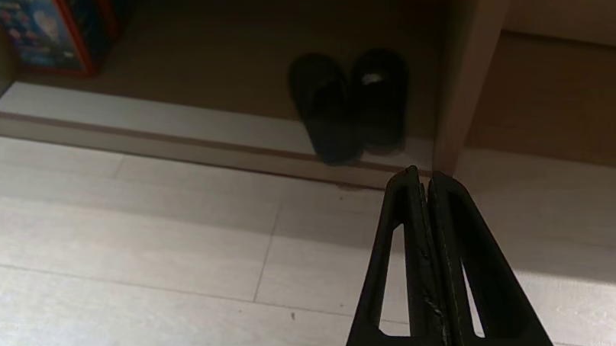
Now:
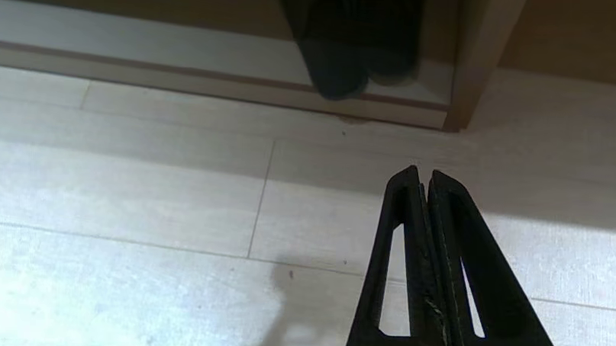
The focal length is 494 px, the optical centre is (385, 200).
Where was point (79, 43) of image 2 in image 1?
[122, 121]
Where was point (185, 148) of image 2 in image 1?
[202, 209]
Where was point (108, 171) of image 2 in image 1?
[133, 228]
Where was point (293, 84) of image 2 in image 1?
[299, 154]
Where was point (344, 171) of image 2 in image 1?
[341, 229]
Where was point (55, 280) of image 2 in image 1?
[76, 320]
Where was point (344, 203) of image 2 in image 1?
[341, 256]
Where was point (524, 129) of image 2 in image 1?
[496, 195]
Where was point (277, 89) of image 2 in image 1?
[285, 159]
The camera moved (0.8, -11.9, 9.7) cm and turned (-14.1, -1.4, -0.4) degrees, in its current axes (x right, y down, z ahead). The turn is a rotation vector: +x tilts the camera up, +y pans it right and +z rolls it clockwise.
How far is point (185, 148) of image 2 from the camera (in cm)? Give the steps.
In image 1: (202, 209)
Lens distortion: small
Corrected for the turn = (202, 209) rotated by (14.1, 1.4, 0.4) degrees = (211, 85)
Disparity in y = 85 - 148 = -63 px
Pixels from centre = 85 - 200 = -115 px
Depth = (focal length * move down - pixels from centre * move ahead) / disparity = (494 * (-11.9) - (-115) * 9.7) / (-63) = (-5878.6 - (-1115.5)) / (-63) = -4763.1 / (-63) = 75.6 cm
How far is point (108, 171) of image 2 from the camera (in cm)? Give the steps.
In image 1: (133, 228)
Lens distortion: small
Corrected for the turn = (133, 228) rotated by (14.1, 1.4, 0.4) degrees = (144, 104)
Disparity in y = 104 - 171 = -67 px
Pixels from centre = 104 - 200 = -96 px
Depth = (focal length * move down - pixels from centre * move ahead) / disparity = (494 * (-11.9) - (-96) * 9.7) / (-67) = (-5878.6 - (-931.2)) / (-67) = -4947.4 / (-67) = 73.8 cm
